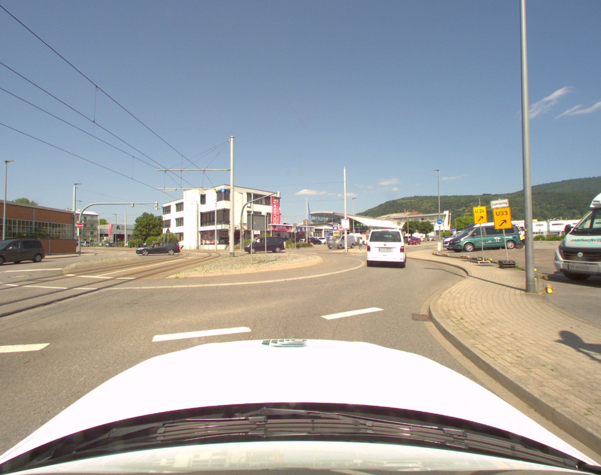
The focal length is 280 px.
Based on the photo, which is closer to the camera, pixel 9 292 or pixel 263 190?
pixel 9 292

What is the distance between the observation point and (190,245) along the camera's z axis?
53.5 metres

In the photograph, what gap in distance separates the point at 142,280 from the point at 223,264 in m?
4.88

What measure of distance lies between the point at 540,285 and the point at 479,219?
27.8 feet

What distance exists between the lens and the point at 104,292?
774 cm

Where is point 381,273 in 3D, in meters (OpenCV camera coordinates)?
(3.34, 1.48, 11.86)

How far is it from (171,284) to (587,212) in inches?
507

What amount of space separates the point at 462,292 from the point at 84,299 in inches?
379

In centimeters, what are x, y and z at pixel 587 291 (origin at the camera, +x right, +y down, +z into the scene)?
(654, 121, 685)

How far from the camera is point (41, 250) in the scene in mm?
19598

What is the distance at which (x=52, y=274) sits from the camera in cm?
1206

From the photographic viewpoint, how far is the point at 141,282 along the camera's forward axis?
9.74 metres

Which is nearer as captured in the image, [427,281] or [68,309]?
[68,309]

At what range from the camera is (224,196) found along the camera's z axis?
158ft

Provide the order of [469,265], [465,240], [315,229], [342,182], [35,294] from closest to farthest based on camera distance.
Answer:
[35,294], [469,265], [465,240], [342,182], [315,229]

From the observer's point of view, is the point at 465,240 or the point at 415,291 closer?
the point at 415,291

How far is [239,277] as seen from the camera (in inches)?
416

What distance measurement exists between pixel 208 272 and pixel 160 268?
17.3 ft

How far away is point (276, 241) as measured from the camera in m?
32.8

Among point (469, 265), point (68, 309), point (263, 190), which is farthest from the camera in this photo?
point (263, 190)

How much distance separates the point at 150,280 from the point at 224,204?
3927 centimetres

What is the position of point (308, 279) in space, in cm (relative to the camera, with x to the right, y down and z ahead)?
(26, 149, 997)

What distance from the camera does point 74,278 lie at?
10.8 m
